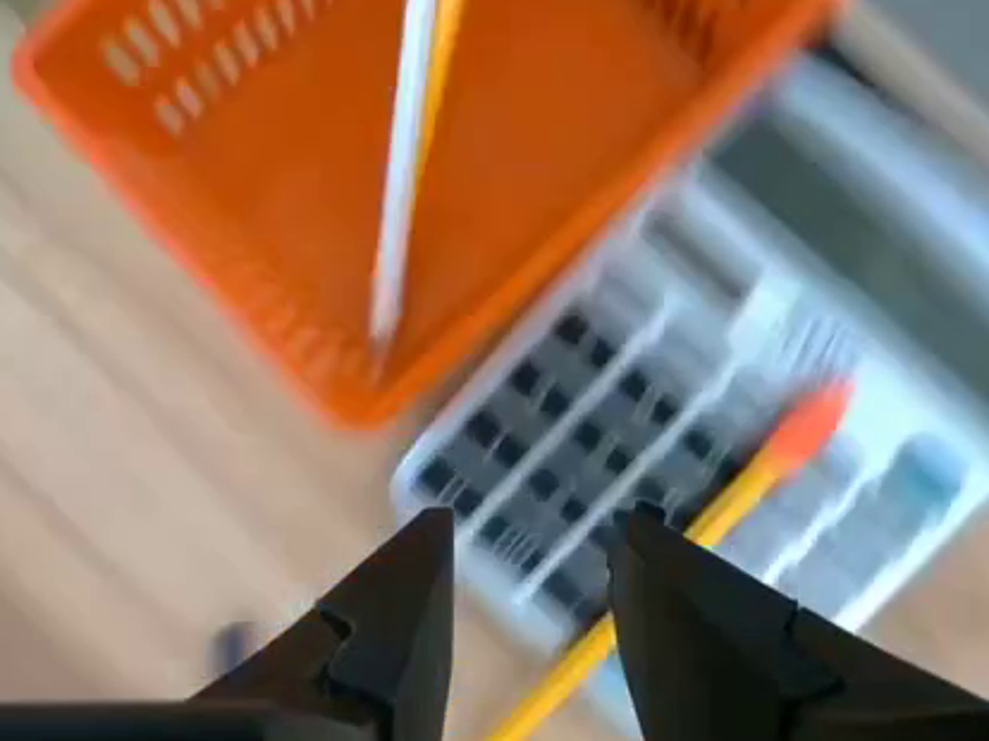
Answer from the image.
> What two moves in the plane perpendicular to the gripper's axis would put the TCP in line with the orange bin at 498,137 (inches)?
left by 0.1 in / up by 2.0 in
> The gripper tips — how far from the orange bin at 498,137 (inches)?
about 5.6 in
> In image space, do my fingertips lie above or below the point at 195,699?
above
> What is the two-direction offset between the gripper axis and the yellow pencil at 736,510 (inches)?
right by 2.2 in / down by 1.5 in
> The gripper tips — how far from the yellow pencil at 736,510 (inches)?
about 4.0 in
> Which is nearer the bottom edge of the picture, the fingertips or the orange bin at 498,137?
the fingertips
